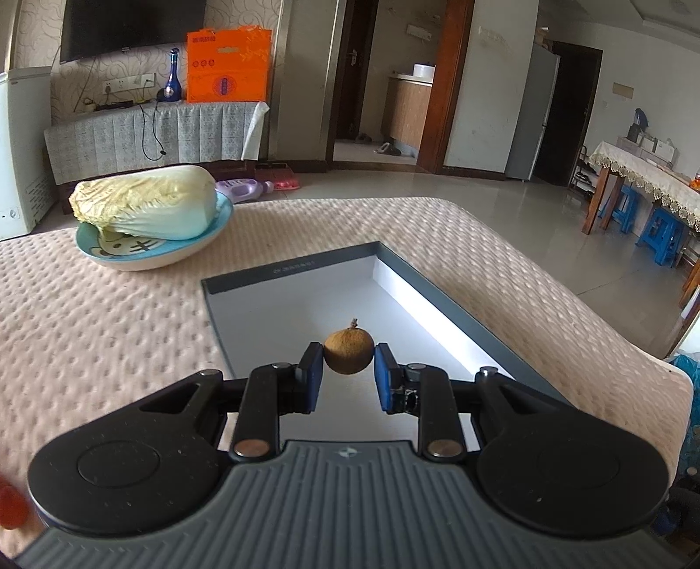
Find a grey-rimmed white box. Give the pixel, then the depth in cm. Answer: [289, 268], 27.2 cm
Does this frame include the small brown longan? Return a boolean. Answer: true
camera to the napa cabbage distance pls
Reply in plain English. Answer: From the lens, the napa cabbage is about 29.2 cm away.
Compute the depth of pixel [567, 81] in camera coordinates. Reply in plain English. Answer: From the lens, pixel [567, 81] is about 269.4 cm away.
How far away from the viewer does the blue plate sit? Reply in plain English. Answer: From where the picture was taken, the blue plate is about 27.7 cm away.
